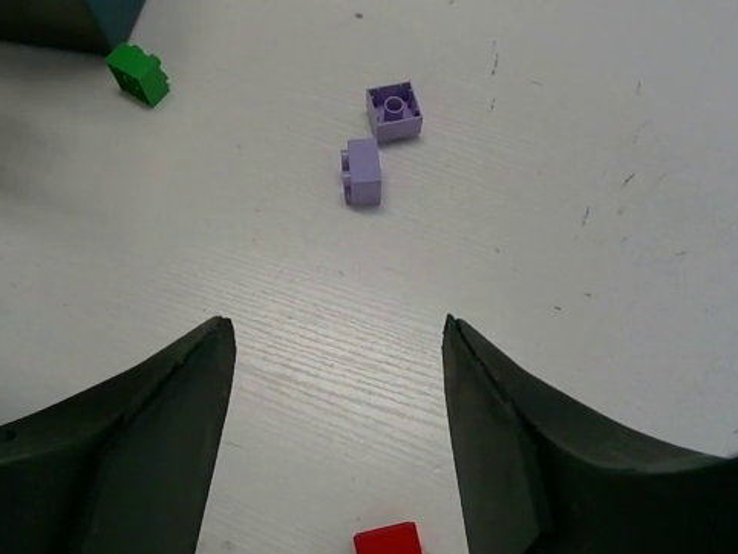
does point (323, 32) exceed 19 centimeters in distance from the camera yes
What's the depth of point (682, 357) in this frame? The z-distance from the camera to point (682, 357) is 36.2 centimeters.
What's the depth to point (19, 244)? The range from the camera to point (19, 244) is 38.6 centimeters.
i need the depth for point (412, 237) The range from the camera to point (412, 237) is 38.9 centimeters.
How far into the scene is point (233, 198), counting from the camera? The camera is separated from point (233, 198) by 39.9 centimeters.
